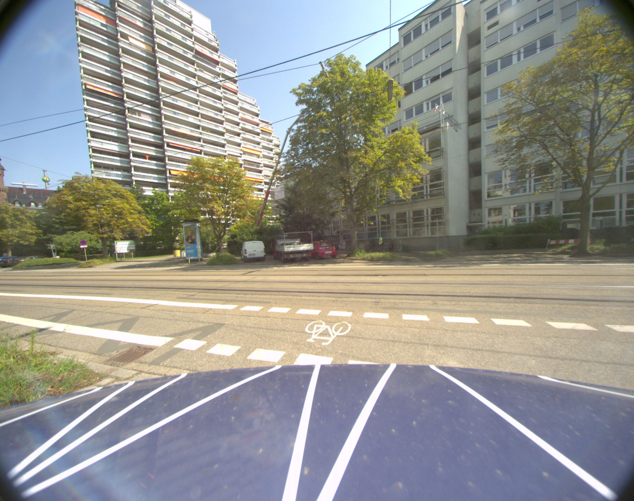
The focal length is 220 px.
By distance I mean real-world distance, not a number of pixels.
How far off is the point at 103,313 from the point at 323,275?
23.0 ft

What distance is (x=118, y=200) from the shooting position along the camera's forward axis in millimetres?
29928

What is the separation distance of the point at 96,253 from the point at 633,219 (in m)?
69.4

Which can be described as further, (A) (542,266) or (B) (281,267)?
(B) (281,267)

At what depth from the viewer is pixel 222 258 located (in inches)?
747

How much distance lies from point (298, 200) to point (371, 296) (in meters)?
13.2

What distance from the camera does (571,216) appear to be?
70.4 ft

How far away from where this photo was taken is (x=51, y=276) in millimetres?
16684

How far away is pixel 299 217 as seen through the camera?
20.8 m

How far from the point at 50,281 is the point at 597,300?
2335 cm

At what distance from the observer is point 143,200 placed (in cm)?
4127

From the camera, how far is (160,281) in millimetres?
10761

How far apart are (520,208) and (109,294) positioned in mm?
37310

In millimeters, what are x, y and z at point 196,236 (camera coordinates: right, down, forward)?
(-12018, -1659, 21936)

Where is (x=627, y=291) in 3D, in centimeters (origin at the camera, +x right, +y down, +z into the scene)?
(707, 89, 510)

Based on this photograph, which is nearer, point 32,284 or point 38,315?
point 38,315

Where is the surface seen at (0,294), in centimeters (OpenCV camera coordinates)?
(-1423, 184, 996)

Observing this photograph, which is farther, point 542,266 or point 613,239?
point 613,239

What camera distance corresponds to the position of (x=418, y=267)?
1026 cm

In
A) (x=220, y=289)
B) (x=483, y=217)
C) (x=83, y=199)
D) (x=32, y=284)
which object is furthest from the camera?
(x=83, y=199)

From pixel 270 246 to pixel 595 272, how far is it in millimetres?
22593

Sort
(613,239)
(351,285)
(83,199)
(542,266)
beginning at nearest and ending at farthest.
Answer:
1. (351,285)
2. (542,266)
3. (613,239)
4. (83,199)

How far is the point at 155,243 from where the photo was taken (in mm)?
38868
